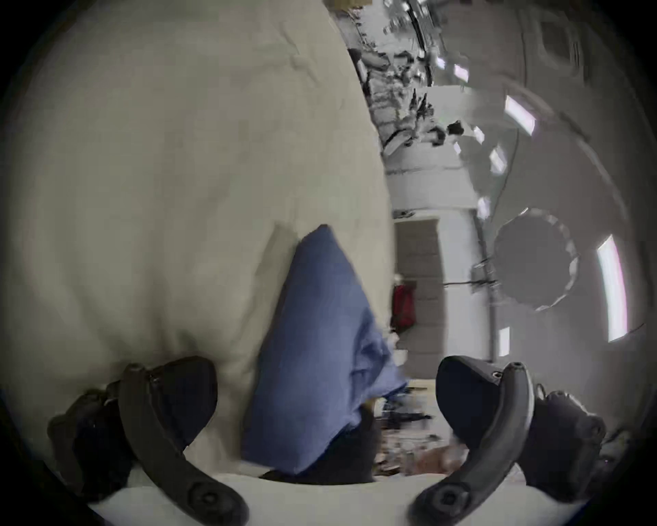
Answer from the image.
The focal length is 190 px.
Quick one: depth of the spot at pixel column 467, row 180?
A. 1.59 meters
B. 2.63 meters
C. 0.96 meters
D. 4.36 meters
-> B
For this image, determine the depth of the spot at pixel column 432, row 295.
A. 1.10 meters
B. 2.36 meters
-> A
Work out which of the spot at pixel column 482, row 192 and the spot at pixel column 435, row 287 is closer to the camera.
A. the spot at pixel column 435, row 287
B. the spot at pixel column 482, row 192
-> A
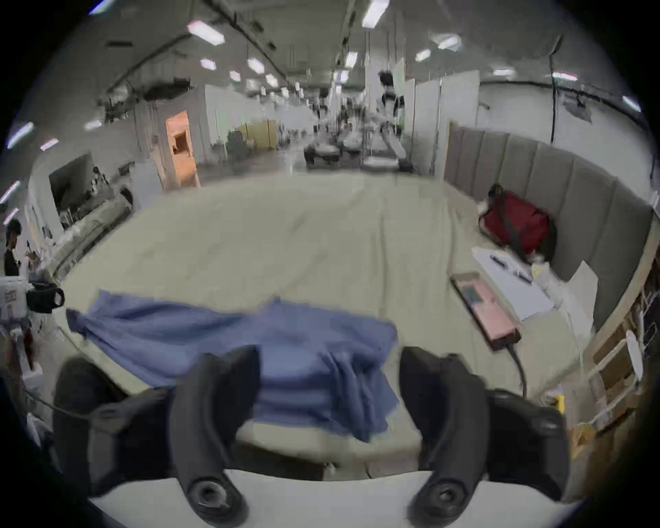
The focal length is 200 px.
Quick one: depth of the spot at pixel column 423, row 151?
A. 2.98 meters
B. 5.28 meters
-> A
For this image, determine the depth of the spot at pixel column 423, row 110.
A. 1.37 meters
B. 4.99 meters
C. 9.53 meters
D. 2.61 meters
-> D
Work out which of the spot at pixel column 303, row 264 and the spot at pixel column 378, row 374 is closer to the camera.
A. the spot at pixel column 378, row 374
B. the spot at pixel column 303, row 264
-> A
